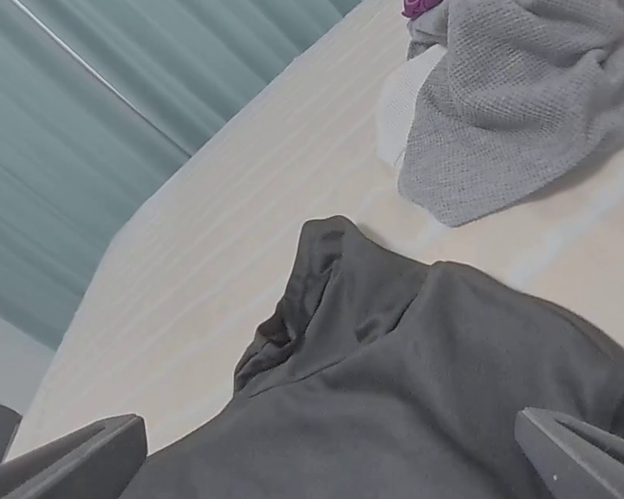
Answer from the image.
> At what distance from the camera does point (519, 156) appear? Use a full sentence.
The distance between the lens and point (519, 156) is 20.6 cm.
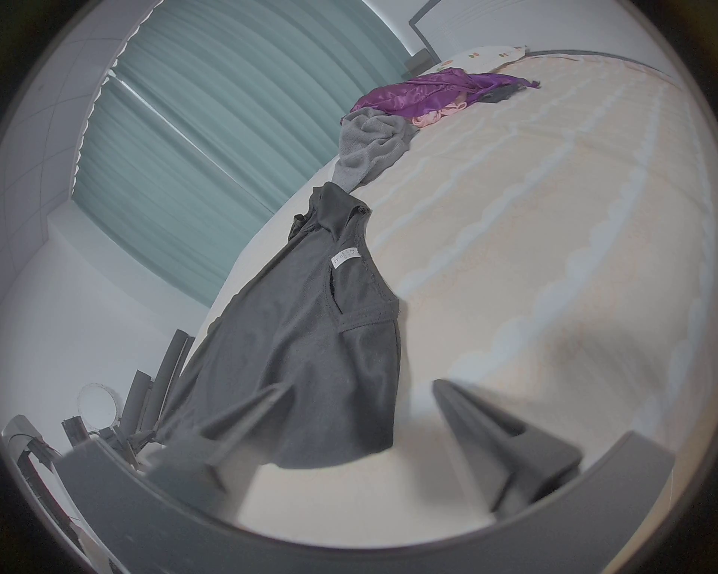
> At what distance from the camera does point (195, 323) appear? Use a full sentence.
The distance between the lens and point (195, 323) is 192.7 cm.
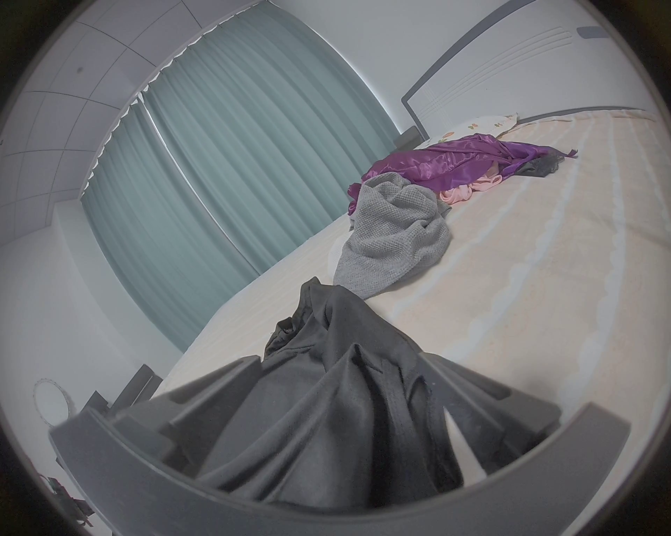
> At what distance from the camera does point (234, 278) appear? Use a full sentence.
The distance between the lens and point (234, 278) is 150.7 cm.
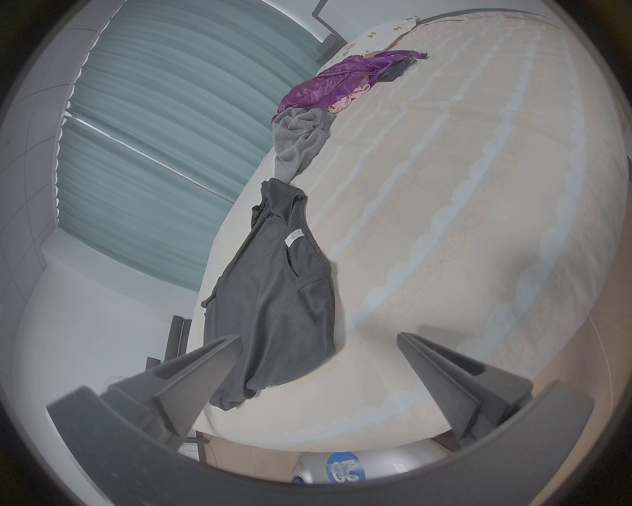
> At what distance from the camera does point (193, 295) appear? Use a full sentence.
The distance between the lens and point (193, 295) is 220.5 cm.
